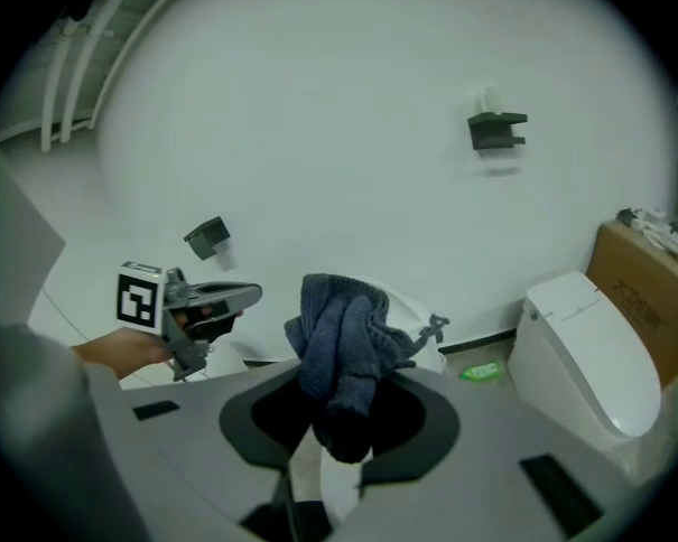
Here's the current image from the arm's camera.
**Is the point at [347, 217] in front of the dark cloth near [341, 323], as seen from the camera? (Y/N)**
N

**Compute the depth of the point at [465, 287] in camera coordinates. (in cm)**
62.3 cm

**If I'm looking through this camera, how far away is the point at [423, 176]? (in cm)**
46.0 cm

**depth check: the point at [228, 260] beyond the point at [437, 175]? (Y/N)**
Y

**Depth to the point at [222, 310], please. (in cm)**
18.7 cm

